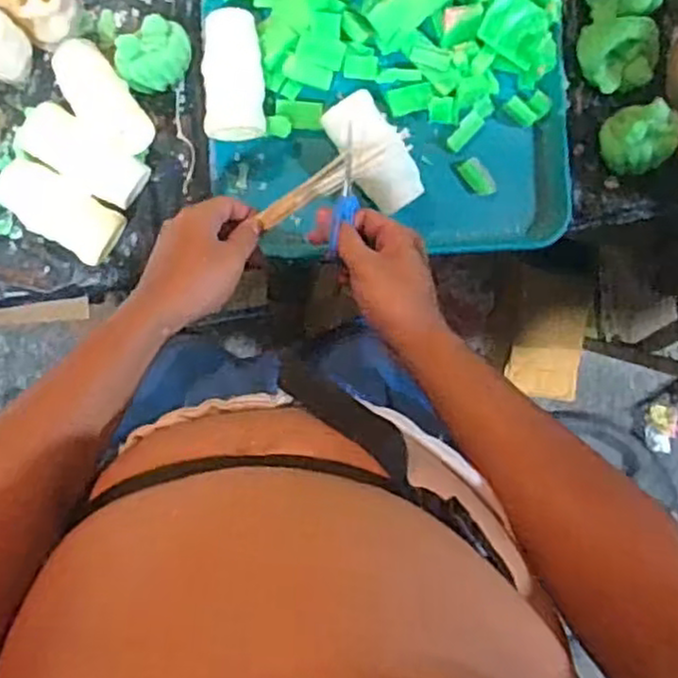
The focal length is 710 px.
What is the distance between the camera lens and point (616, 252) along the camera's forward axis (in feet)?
3.55

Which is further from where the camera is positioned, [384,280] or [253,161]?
[253,161]

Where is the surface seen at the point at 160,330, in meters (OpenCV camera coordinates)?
(-0.128, -0.009, 0.502)

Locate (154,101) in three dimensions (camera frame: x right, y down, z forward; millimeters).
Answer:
(-179, -232, 654)

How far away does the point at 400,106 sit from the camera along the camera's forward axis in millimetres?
666

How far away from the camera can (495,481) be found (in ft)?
1.60

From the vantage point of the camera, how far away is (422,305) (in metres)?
0.54

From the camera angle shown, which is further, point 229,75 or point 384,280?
point 229,75

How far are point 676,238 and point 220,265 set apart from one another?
2.466 feet

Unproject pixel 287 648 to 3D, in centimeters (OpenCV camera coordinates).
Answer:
(-2.2, 12.0, 30.2)

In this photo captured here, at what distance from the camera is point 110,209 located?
2.086 feet

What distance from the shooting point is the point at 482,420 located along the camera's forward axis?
49.6 centimetres

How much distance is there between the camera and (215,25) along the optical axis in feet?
2.03

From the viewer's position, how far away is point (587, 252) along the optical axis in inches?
44.35

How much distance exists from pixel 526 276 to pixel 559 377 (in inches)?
7.00

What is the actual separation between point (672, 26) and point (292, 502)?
1.990 feet

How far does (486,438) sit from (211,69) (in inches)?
15.84

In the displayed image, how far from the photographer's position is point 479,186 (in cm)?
67.7

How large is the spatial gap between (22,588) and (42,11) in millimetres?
457

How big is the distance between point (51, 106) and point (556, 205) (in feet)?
1.59
